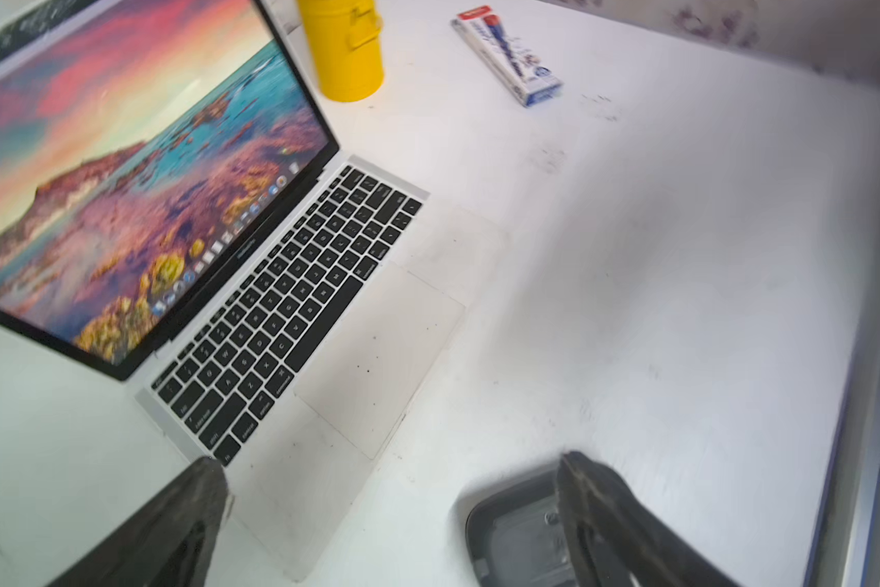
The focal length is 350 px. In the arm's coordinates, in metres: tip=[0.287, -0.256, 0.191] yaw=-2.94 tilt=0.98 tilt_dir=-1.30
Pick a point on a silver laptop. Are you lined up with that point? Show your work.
Silver laptop: at (142, 209)
Spot straight below the gripper: (416, 476)
Error right in the picture ~ -0.206 m
Error up in the picture ~ 0.171 m
Picture right, in the arm's axes = (cos(yaw), sin(yaw)) = (cos(-2.94), sin(-2.94)) = (-0.980, -0.200)
Picture up, in the arm's axes = (-sin(yaw), cos(yaw)) = (0.200, -0.980)
Move = error right * picture right + error up * picture up = -0.206 * (-0.980, -0.200) + 0.171 * (0.200, -0.980) = (0.236, -0.126) m
New position = tip + move = (0.287, -0.256) + (0.236, -0.126) = (0.523, -0.382) m
Distance to move = sqrt(0.236**2 + (-0.126)**2) = 0.268 m
Lined up (within 0.02 m)? 0.268 >= 0.02, so no
